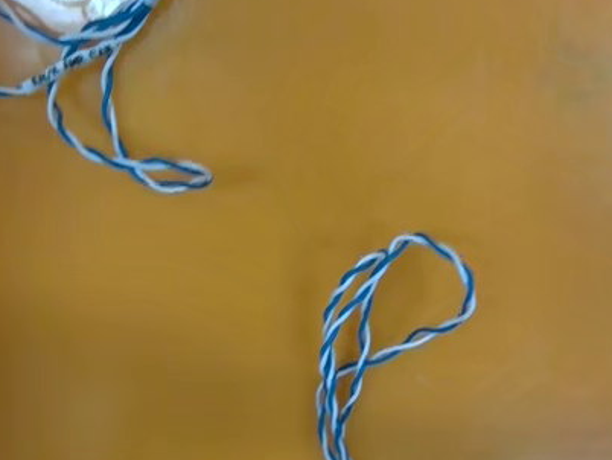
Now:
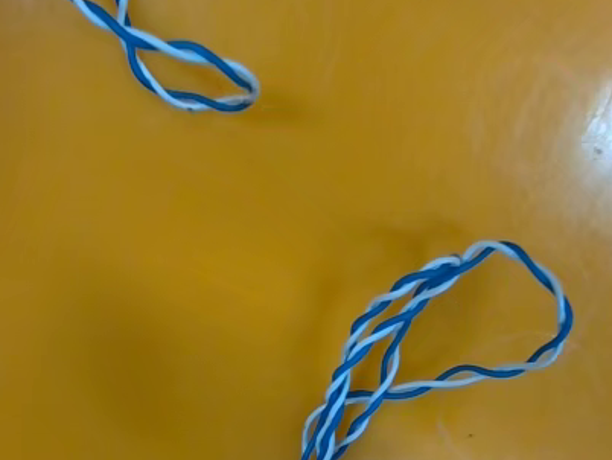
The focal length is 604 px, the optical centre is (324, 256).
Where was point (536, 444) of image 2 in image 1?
[497, 374]
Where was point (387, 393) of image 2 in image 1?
[368, 361]
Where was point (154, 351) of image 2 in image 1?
[196, 362]
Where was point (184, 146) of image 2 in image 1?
[179, 217]
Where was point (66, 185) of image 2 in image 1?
[108, 262]
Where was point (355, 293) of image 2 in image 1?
[325, 291]
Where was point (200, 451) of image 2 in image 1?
[246, 429]
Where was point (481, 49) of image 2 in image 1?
[364, 99]
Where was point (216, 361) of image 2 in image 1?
[241, 361]
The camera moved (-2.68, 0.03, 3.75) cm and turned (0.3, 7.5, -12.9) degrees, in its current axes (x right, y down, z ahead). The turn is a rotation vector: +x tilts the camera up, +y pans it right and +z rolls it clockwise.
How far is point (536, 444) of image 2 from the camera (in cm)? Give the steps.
Match in image 1: (497, 374)
Lens distortion: small
Without the rotation = (497, 374) rotated by (-0.3, -7.5, 12.9) degrees = (385, 400)
Disparity in x = 385 - 536 = -151 px
Pixels from centre = 385 - 324 = 61 px
Depth = (focal length × move right - pixels from centre × move ahead) / disparity = (604 × (-2.68) - 61 × 3.75) / (-151) = (-1618.72 - 228.75) / (-151) = -1847.47 / (-151) = 12.2 cm
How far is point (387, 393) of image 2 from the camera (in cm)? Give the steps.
Match in image 1: (368, 361)
Lens distortion: small
Without the rotation = (368, 361) rotated by (-0.3, -7.5, 12.9) degrees = (264, 363)
Disparity in x = 264 - 387 = -123 px
Pixels from centre = 264 - 324 = -60 px
Depth = (focal length × move right - pixels from centre × move ahead) / disparity = (604 × (-2.68) - (-60) × 3.75) / (-123) = (-1618.72 - (-225)) / (-123) = -1393.72 / (-123) = 11.3 cm
